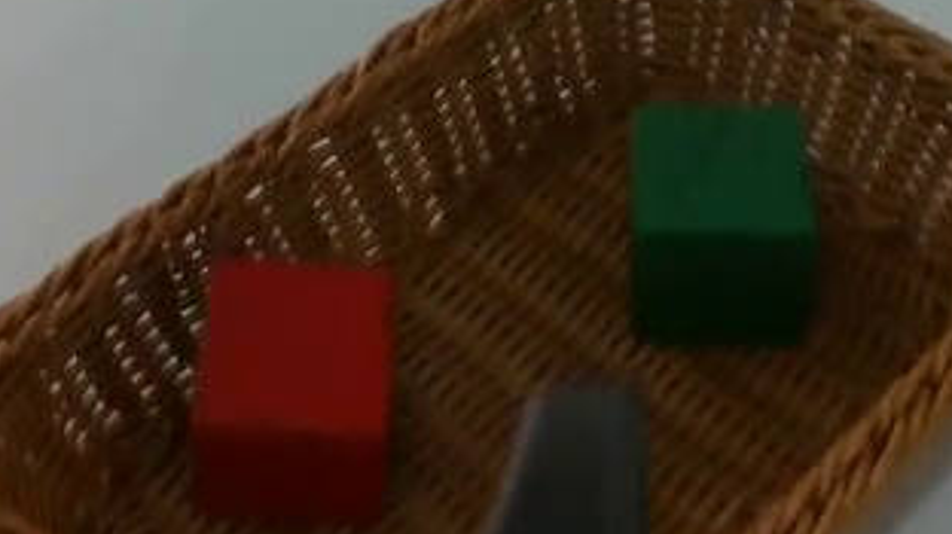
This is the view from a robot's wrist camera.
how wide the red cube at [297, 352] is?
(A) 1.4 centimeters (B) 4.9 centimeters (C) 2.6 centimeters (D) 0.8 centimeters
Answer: B
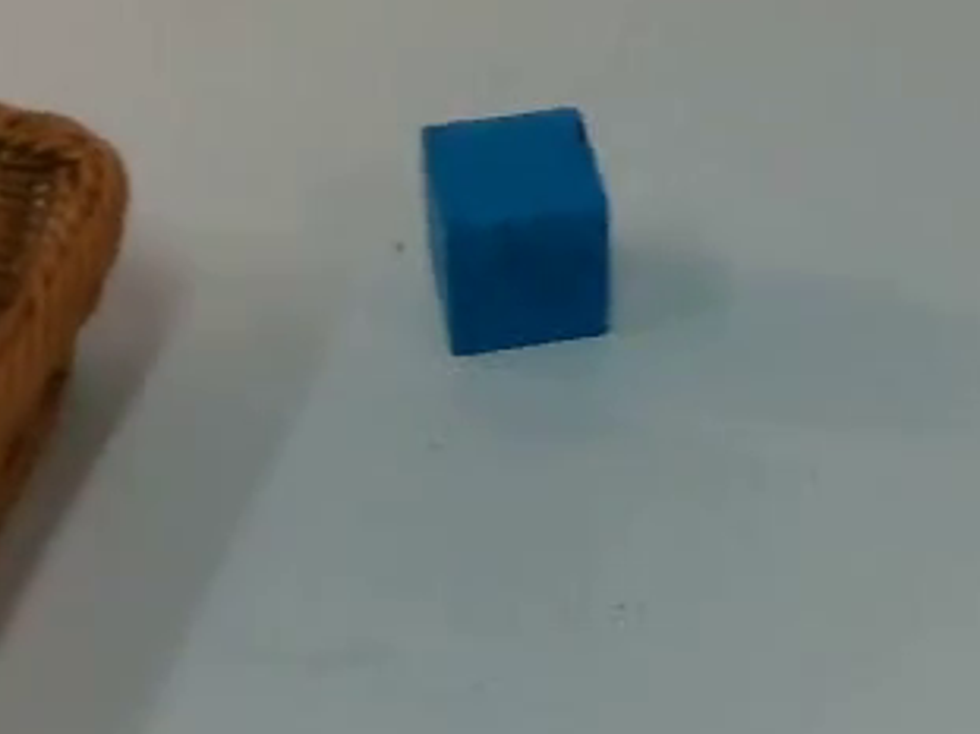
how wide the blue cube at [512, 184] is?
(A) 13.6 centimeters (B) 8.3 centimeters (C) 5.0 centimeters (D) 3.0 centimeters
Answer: C
